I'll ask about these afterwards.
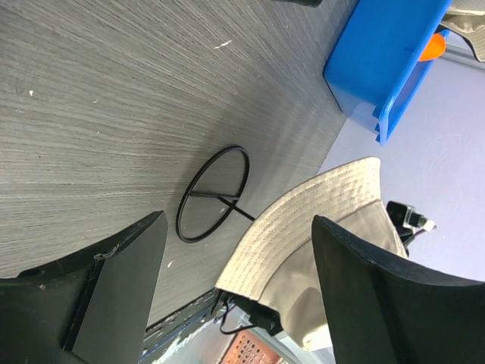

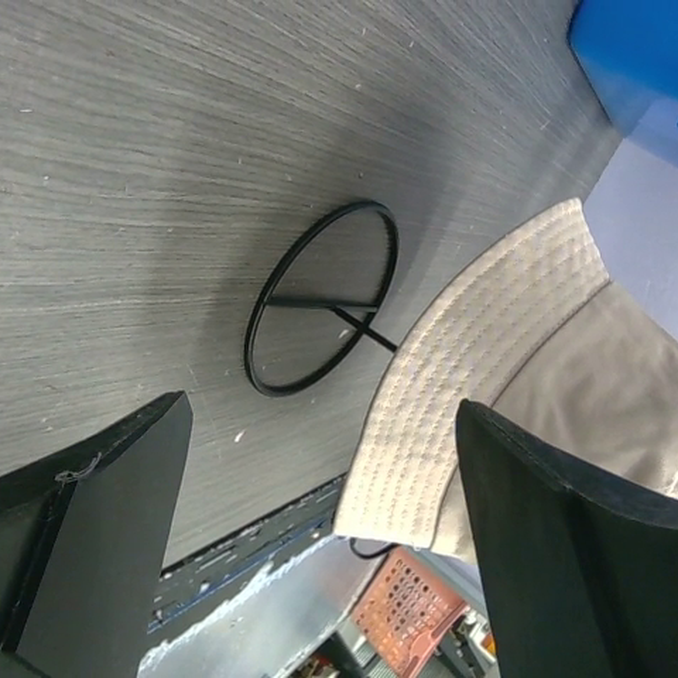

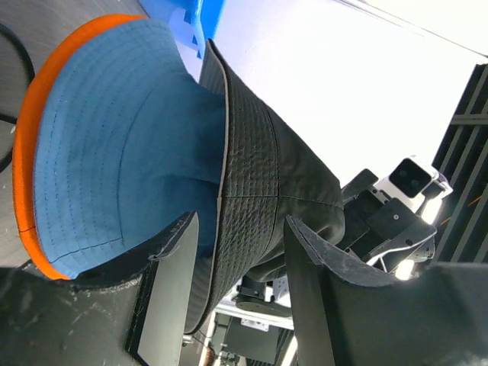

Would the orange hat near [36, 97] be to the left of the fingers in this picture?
yes
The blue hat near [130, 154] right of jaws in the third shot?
no
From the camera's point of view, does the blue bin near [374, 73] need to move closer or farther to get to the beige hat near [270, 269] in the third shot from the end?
closer
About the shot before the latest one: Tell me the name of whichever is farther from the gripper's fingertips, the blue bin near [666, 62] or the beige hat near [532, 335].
the blue bin
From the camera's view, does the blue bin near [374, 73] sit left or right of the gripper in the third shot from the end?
right
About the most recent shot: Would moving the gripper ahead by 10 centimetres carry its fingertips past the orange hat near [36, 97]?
yes
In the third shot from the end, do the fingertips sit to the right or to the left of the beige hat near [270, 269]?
left
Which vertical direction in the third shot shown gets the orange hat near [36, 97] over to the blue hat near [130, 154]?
down
